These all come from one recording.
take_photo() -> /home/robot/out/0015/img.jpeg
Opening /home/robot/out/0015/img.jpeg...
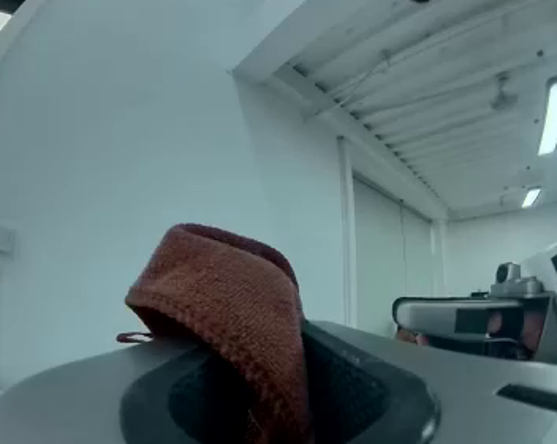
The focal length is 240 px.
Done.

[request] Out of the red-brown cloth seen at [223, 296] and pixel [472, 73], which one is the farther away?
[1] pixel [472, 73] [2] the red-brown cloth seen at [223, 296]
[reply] 1
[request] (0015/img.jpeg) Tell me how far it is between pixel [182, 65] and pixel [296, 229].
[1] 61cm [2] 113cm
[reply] 2
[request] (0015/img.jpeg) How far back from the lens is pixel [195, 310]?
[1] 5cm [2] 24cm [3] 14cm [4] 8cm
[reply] 4
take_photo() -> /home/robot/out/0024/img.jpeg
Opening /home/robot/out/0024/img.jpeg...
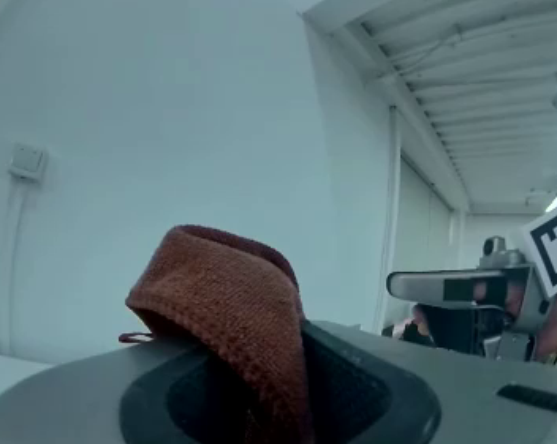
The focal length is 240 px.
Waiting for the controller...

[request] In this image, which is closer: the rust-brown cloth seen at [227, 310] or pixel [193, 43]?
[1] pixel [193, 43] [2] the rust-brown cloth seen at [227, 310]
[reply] 2
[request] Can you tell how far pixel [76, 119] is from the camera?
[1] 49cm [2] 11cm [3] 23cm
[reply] 1
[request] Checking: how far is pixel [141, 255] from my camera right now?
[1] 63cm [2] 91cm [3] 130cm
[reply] 1
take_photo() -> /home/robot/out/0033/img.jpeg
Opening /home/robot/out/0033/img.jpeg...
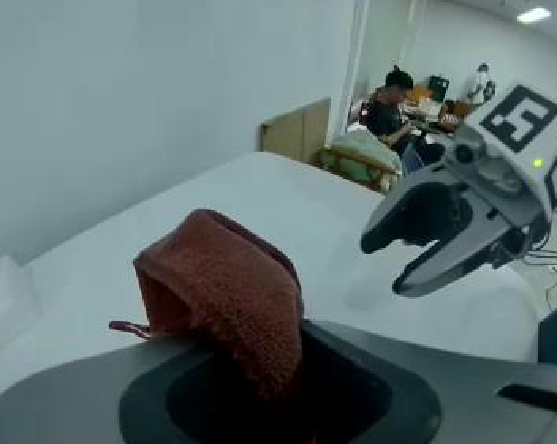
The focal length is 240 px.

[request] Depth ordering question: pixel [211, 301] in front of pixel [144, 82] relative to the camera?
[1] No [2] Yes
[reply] 2
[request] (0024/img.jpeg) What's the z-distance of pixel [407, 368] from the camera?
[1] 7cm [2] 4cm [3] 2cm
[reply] 1
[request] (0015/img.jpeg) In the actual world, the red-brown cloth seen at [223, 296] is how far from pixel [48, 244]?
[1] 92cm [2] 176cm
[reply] 1
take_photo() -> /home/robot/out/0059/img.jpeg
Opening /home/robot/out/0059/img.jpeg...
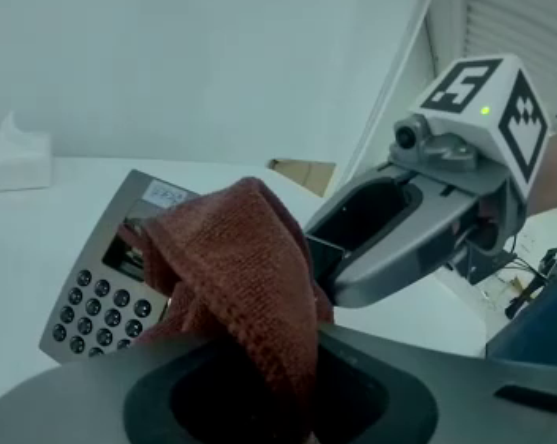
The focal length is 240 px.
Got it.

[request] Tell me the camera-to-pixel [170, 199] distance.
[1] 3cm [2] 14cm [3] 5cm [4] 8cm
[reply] 2
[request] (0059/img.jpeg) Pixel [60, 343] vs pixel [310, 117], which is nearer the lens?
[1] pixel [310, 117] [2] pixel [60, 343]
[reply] 2
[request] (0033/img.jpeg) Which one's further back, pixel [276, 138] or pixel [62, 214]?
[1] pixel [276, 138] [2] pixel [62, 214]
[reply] 1
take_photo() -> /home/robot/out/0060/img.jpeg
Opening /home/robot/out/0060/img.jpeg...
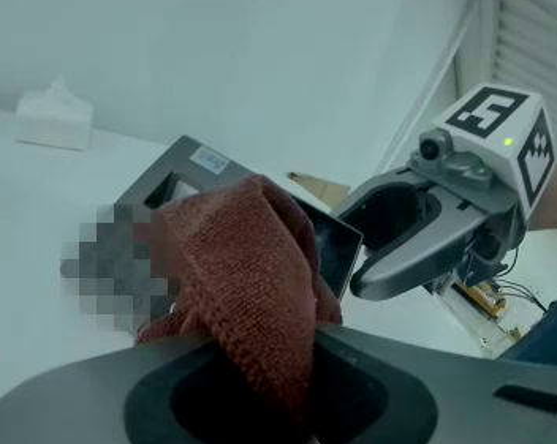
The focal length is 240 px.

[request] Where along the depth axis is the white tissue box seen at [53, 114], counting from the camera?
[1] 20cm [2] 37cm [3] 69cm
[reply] 1
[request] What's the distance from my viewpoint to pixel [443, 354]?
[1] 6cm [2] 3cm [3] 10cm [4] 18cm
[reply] 1
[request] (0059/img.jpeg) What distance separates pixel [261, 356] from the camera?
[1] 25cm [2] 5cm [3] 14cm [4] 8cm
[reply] 4
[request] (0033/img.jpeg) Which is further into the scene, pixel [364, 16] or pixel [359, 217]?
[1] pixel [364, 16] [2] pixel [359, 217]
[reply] 1
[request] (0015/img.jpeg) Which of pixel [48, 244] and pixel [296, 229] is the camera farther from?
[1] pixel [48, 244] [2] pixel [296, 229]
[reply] 2
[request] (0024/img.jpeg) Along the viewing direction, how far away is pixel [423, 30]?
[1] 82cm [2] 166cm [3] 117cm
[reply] 3
